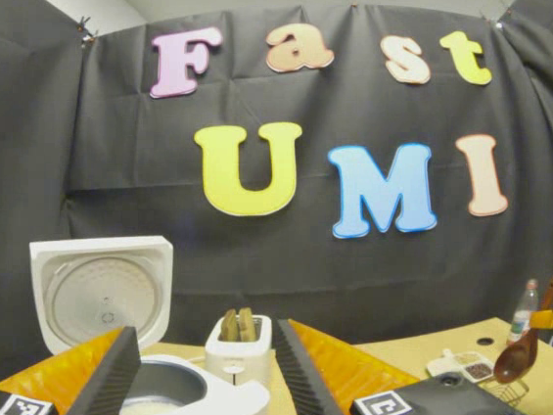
the spot at [431, 336] range from camera (cm): 87.4
the white toaster at pixel [240, 345] depth (cm): 61.6
nearer of the spot at [369, 162] and the spot at [89, 390]: spot at [89, 390]
3D dist the white toaster at pixel [240, 345] to the spot at [431, 336] (cm): 67.1
the spot at [260, 169] camera range (cm): 101.5
the spot at [420, 221] depth (cm): 94.8
the spot at [391, 288] depth (cm): 93.1
